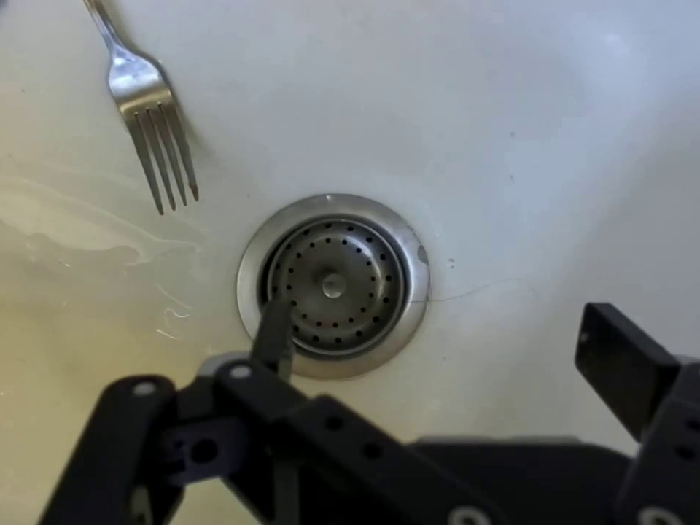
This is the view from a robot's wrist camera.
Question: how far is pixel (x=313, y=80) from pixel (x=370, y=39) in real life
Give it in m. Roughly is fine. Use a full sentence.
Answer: The real-world distance between pixel (x=370, y=39) and pixel (x=313, y=80) is approximately 0.03 m.

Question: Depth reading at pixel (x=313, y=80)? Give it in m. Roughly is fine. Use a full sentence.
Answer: In this image, the depth of pixel (x=313, y=80) is roughly 0.27 m.

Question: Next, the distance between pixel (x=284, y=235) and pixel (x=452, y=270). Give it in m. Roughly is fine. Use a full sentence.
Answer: The estimated distance from pixel (x=452, y=270) to pixel (x=284, y=235) is 0.10 m.

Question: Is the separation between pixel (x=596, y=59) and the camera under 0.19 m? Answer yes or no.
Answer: No

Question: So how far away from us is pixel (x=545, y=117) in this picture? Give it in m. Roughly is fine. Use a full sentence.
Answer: Along the camera's viewing axis, pixel (x=545, y=117) is 0.29 m out.

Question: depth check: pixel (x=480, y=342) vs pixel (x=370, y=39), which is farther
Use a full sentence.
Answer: Of pixel (x=480, y=342) and pixel (x=370, y=39), the one farther from the camera is pixel (x=480, y=342).

